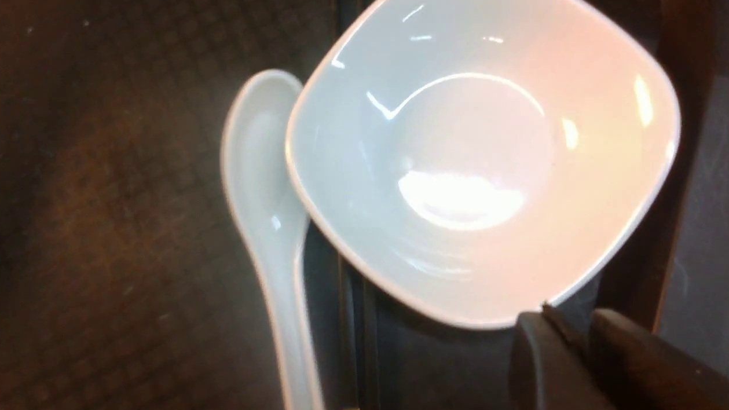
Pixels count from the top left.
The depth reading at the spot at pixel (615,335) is 3.8 inches.
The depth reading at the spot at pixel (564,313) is 8.2 inches.
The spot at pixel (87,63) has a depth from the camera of 10.6 inches.
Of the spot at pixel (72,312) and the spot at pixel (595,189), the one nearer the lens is the spot at pixel (595,189).
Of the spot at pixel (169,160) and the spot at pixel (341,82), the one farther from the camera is the spot at pixel (169,160).
